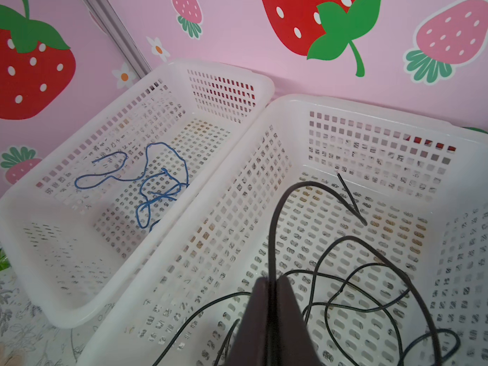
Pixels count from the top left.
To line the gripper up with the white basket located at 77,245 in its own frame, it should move 27.3 cm to the left and 17.1 cm down.
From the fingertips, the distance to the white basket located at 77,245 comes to 37.3 cm.
